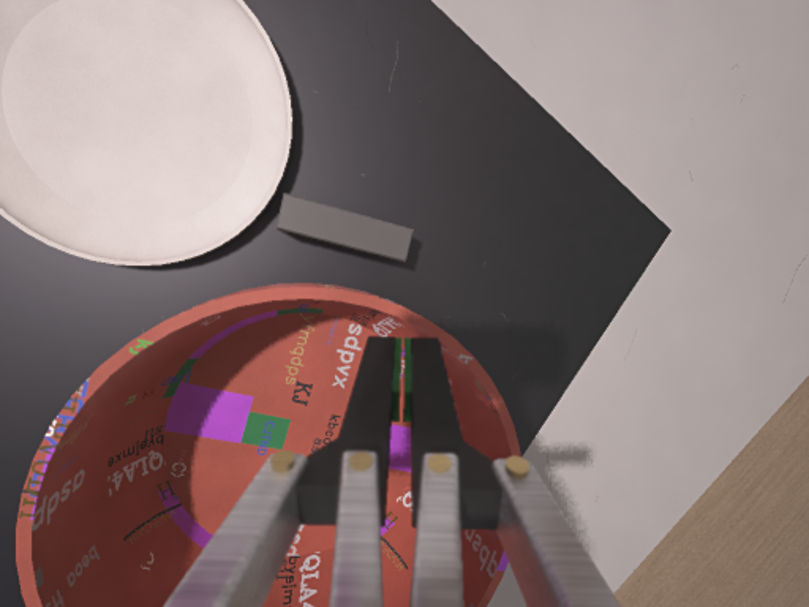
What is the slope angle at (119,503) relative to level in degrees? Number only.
75
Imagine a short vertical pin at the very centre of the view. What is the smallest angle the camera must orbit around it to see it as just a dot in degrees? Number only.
16
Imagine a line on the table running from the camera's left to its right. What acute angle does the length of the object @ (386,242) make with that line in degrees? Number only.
14
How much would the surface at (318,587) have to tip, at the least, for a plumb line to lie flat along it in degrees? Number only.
22
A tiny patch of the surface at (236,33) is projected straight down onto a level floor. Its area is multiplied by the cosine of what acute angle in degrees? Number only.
22
